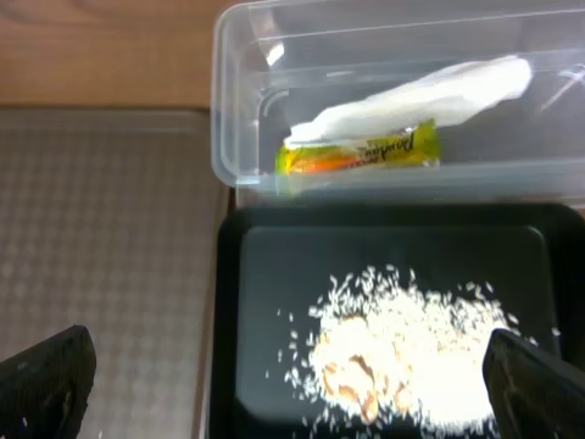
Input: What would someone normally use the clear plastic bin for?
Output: Storing or holding items
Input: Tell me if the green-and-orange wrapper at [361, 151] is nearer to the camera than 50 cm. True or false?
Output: true
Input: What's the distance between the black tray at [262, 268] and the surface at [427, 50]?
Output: The segment joining the black tray at [262, 268] and the surface at [427, 50] has a length of 22.2 cm.
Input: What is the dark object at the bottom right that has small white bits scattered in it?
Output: It is a black tray.
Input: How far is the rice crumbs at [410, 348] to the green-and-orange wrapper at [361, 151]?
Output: The green-and-orange wrapper at [361, 151] lies at a distance from the rice crumbs at [410, 348] of about 15.8 cm.
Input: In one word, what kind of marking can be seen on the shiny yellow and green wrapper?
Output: Lettering
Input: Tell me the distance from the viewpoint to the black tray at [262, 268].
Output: In camera coordinates, the black tray at [262, 268] has a depth of 33.2 cm.
